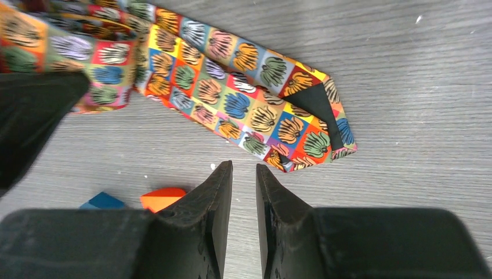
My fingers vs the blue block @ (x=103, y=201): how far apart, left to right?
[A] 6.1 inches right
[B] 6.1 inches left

[B] 6.1 inches left

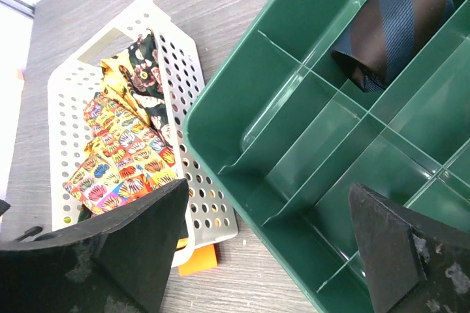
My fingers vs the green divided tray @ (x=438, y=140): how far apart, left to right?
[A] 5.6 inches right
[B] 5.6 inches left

[A] 5.6 inches right

